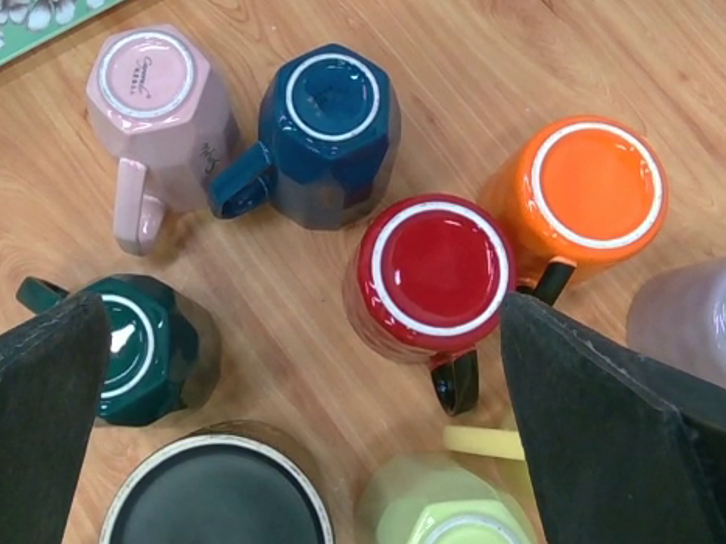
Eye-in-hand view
A caption banner slides in from one edge of the photo. From which edge, bottom or top, must it come to cover the pink mug near 156,92 before the red mug near 431,272?
Top.
If the gripper moved right, as seen from its wrist camera, would that carry it toward the red mug near 431,272?
Yes.
Reading the image from its right edge, does the pink mug near 156,92 come later than the red mug near 431,272?
Yes.
Using clock directions with 12 straight ahead, is the pink mug near 156,92 nearer 3 o'clock or 9 o'clock for someone behind the camera facing the same way?
9 o'clock.
If y grows downward from the top of the photo, does the red mug near 431,272 have a smaller y than the pink mug near 156,92?
No.
